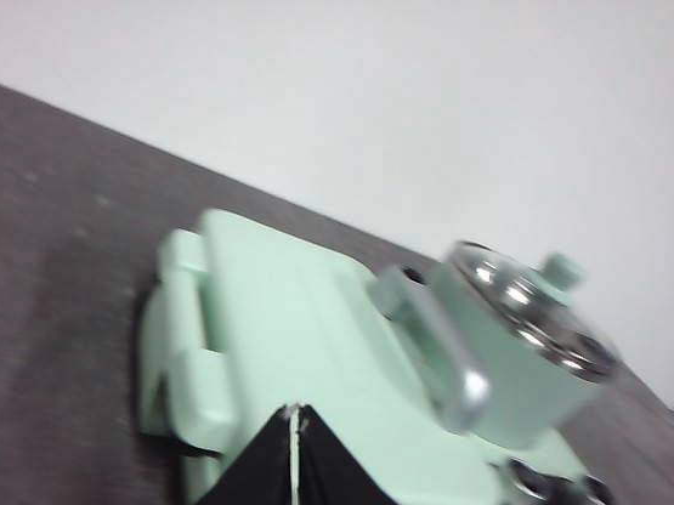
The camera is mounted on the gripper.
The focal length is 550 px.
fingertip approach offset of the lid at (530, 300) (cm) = 29
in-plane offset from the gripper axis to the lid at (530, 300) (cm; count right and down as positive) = 18, 8
